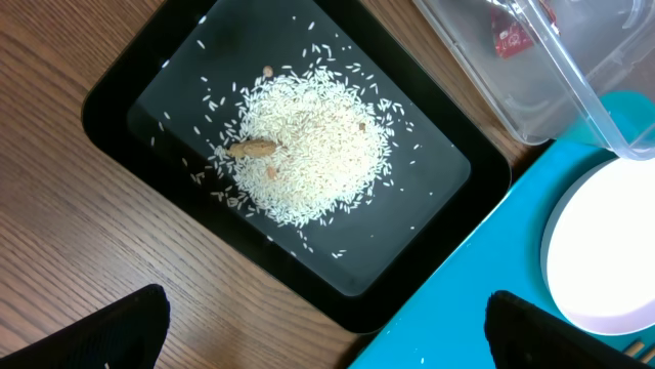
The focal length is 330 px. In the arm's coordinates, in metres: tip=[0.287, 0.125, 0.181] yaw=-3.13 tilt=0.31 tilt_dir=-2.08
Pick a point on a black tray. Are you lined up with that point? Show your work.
Black tray: at (420, 220)
Spot straight below the gripper: (292, 184)
Offset right in the image ≈ 0.113 m
Offset up in the image ≈ -0.036 m
Image right, in the arm's axes = (cos(yaw), sin(yaw)) = (cos(-3.13), sin(-3.13)) = (-1.000, -0.012)
Image up, in the arm's axes = (-sin(yaw), cos(yaw)) = (0.012, -1.000)
Move = offset right × image right + offset up × image up = 0.113 × (-1.000, -0.012) + (-0.036) × (0.012, -1.000) = (-0.113, 0.035) m
New position = tip + move = (0.287, 0.125) + (-0.113, 0.035) = (0.174, 0.160) m
Length of the move = √((-0.113)² + 0.035²) = 0.118 m
Lined up (within 0.02 m)? 0.118 ≥ 0.02, so no
